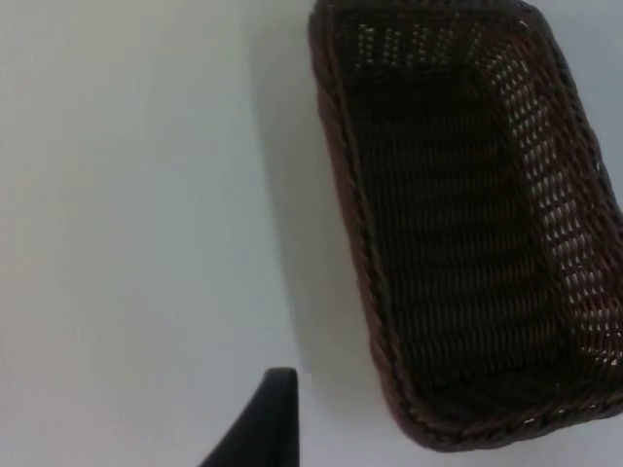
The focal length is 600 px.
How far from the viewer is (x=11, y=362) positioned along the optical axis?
0.329 m

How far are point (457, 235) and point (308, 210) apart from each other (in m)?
0.107

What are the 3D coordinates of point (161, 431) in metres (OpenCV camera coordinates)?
(-0.086, 0.105, 0.336)

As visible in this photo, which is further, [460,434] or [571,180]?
[571,180]

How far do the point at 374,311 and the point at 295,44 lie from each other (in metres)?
0.237

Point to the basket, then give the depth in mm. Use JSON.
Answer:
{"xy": [458, 224], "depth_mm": 425}

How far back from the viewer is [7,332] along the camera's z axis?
334 millimetres

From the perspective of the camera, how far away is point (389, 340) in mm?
326

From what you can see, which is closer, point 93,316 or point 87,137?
point 93,316

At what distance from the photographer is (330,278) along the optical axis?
0.398 metres

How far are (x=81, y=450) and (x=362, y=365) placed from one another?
0.170m

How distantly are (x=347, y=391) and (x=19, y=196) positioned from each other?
23.2 cm

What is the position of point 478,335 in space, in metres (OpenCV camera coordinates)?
(0.108, 0.060, 0.398)

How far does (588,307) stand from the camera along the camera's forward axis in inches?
15.91

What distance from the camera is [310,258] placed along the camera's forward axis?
1.311 feet

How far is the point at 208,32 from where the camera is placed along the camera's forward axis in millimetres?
446

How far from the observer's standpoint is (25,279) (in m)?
0.347

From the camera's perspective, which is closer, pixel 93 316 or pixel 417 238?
pixel 93 316
